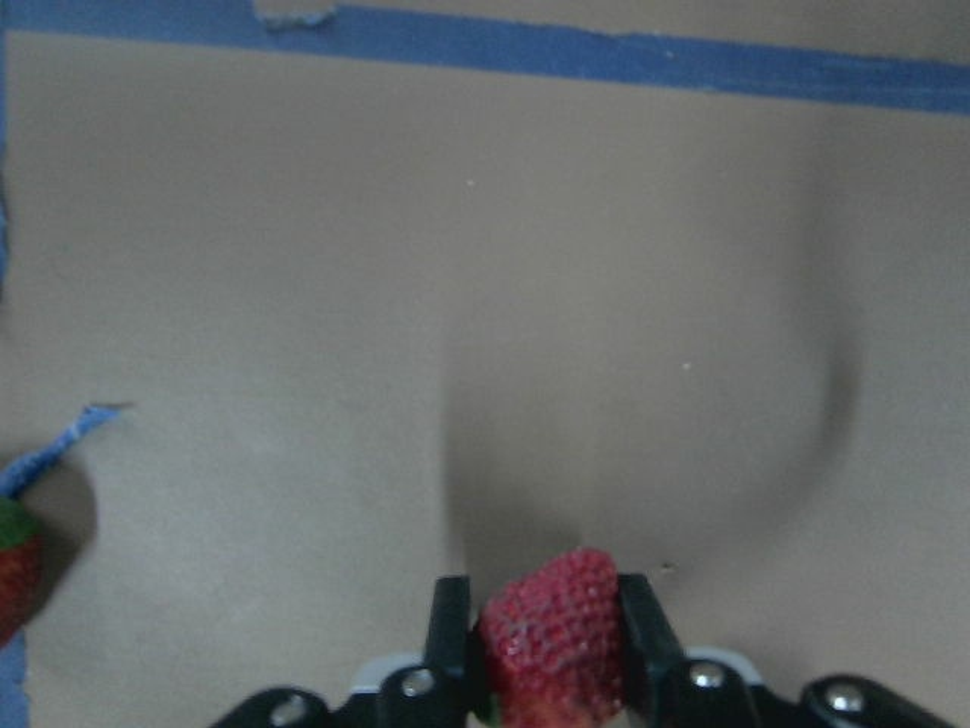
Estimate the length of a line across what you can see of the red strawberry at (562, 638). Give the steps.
Physical size ~ 2.7 cm
Edges: (482, 640), (620, 637)
Apparent size = sqrt((620 - 482)**2 + (640 - 637)**2) = 138 px
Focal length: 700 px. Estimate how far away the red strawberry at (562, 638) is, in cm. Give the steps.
Distance from the camera = focal length * physical size / apparent size = 700 * 2.7 / 138 = 13.7 cm
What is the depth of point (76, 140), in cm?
14.4
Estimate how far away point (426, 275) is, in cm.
15.0
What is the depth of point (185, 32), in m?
0.141
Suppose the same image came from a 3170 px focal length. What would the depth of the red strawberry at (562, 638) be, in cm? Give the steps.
Distance from the camera = focal length * physical size / apparent size = 3170 * 2.7 / 138 = 62.0 cm
